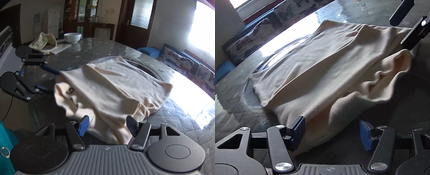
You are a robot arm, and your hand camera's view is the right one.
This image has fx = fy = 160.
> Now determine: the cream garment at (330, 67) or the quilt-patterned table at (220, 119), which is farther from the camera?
the quilt-patterned table
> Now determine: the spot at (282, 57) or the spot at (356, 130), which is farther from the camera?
the spot at (282, 57)
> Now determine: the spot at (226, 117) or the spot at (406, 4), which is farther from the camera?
the spot at (226, 117)
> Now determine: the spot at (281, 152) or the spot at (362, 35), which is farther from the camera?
the spot at (362, 35)
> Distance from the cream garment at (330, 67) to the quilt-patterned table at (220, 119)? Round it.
about 11 inches
